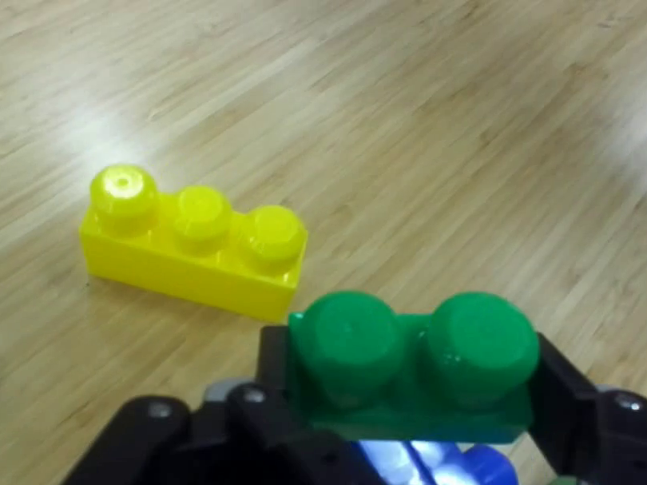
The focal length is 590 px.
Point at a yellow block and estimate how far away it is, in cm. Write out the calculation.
Position in the image: (168, 242)
Edge pixels: (87, 213), (300, 269)
Size in pixels = sqrt((300 - 87)**2 + (269 - 213)**2) = 220 px
Actual size ~ 9.2 cm
Depth = focal length * actual size / size in pixels = 590 * 9.2 / 220 = 24.7 cm
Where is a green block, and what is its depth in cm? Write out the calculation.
Position in the image: (402, 376)
Edge pixels: (288, 361), (534, 369)
Size in pixels = sqrt((534 - 288)**2 + (369 - 361)**2) = 246 px
Actual size ~ 5.8 cm
Depth = focal length * actual size / size in pixels = 590 * 5.8 / 246 = 13.9 cm
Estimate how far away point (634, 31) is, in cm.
45.5
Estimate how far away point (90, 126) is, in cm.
31.3
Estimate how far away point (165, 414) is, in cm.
11.2
